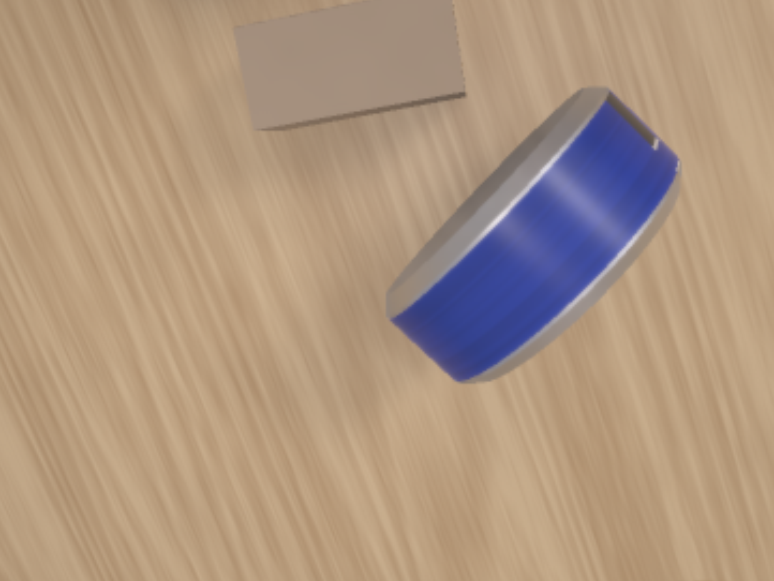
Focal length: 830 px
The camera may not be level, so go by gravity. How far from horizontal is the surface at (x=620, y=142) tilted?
~51°.
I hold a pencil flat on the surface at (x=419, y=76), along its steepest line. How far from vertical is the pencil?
~90°.
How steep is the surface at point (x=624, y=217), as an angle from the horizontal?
~29°.
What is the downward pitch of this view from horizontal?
~78°.
